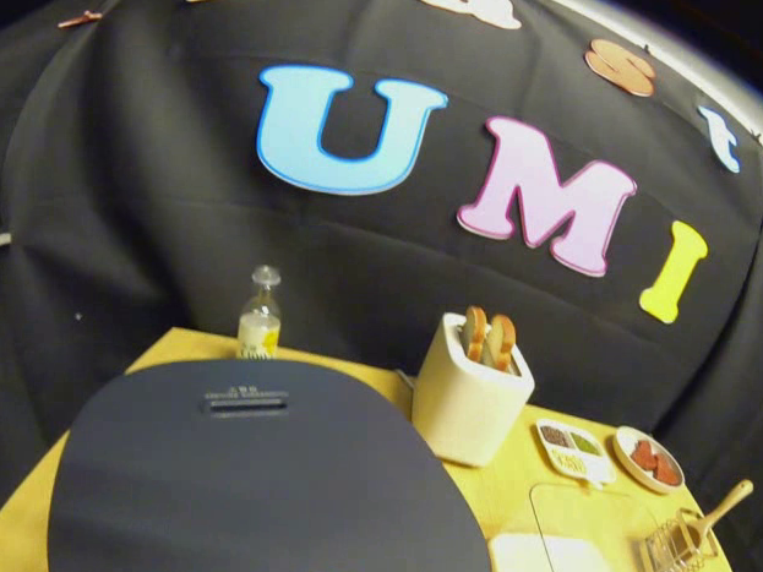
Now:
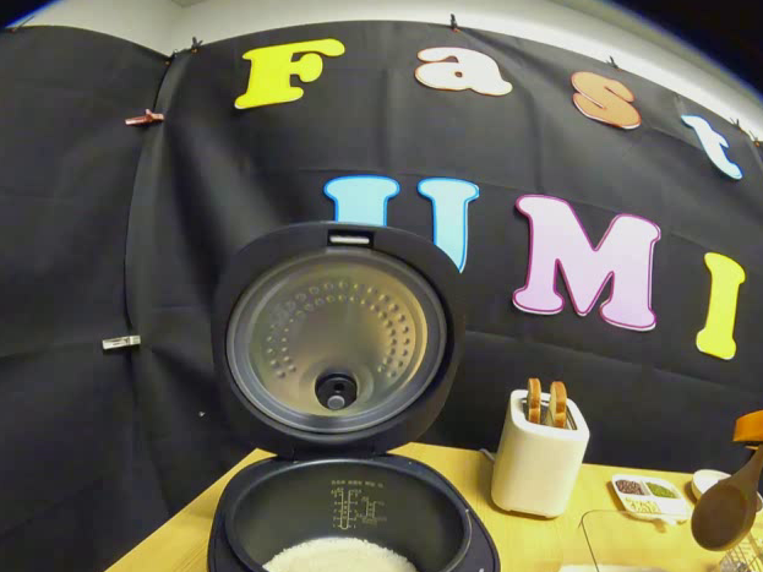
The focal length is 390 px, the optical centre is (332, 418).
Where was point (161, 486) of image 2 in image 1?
[33, 406]
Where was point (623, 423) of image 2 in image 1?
[548, 360]
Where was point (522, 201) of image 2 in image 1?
[494, 121]
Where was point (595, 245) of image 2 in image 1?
[563, 182]
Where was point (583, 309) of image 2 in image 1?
[533, 241]
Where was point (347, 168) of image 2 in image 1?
[295, 58]
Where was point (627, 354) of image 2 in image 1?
[568, 294]
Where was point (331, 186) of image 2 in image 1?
[270, 73]
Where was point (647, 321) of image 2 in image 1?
[597, 268]
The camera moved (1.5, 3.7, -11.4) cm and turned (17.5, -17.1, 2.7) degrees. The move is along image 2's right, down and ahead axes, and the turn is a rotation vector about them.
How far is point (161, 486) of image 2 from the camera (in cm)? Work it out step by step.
Same point in image 1: (33, 406)
Lens distortion: too large to triangulate
Depth by eye ≈ 95.3 cm
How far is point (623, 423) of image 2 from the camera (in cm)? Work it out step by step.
Same point in image 1: (548, 360)
Lens distortion: too large to triangulate
Depth by eye ≈ 71.7 cm
